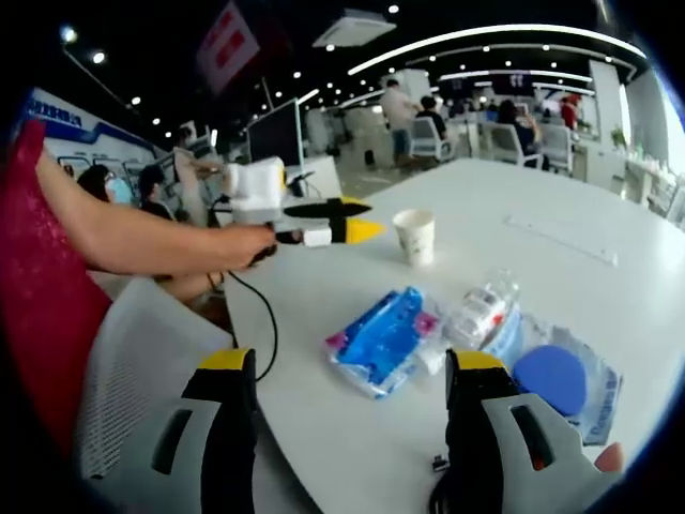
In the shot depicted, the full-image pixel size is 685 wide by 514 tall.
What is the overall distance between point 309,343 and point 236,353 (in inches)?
8.50

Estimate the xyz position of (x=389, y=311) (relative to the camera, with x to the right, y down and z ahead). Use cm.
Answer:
(4.9, 6.9, 25.8)

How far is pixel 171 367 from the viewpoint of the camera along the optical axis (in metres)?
0.185

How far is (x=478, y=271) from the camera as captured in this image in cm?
32.9

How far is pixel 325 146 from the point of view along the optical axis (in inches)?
187.41

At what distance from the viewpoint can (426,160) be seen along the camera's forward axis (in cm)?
262.7

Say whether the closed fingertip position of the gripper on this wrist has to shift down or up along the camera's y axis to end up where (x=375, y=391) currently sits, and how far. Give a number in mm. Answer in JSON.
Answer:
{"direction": "down", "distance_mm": 92}

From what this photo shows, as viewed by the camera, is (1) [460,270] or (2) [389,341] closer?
(2) [389,341]

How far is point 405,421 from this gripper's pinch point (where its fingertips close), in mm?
131

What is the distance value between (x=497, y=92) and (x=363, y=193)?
2.456m

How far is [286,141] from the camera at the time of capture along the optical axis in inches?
25.79

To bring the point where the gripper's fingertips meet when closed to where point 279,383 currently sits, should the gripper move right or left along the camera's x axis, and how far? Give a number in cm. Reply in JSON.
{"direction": "left", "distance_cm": 9.6}

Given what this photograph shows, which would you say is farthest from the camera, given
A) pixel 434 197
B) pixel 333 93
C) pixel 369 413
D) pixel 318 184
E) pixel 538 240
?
pixel 333 93

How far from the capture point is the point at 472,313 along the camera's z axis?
21.1cm

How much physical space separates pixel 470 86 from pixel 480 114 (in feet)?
1.531

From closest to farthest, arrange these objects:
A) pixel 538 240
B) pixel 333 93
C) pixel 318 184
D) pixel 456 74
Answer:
pixel 538 240 → pixel 318 184 → pixel 456 74 → pixel 333 93

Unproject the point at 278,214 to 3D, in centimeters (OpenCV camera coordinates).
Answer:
(-7.8, -4.3, 25.0)

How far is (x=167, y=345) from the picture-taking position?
0.663 feet

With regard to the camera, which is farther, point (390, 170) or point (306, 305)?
point (390, 170)

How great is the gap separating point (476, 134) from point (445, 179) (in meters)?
3.088

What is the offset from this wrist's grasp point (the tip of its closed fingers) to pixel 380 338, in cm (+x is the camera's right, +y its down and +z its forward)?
(2.9, 4.8, 12.8)

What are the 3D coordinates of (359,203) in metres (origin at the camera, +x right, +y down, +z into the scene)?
(0.017, -0.069, 0.317)

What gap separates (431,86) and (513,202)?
14.117 feet

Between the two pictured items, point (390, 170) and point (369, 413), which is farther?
point (390, 170)

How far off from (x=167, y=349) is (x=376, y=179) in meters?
3.752

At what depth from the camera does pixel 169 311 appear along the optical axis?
241mm

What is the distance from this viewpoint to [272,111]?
0.650m
